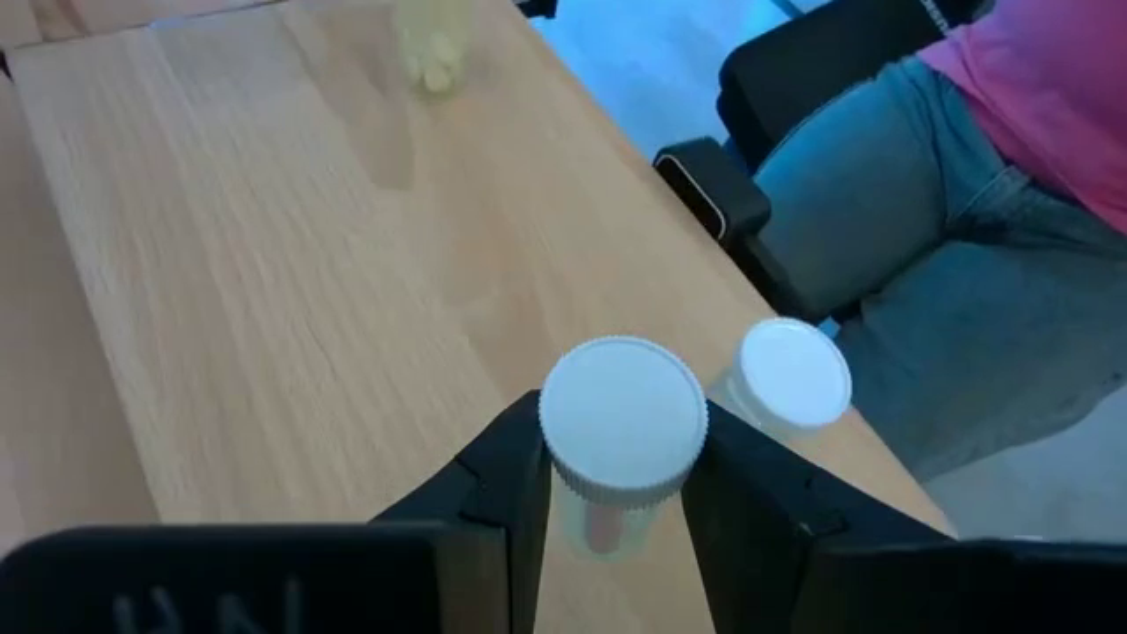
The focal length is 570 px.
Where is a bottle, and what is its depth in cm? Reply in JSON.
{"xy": [624, 411], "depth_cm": 9.0}
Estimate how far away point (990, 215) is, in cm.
52.4
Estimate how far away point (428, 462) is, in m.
0.164
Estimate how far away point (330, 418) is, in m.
0.165
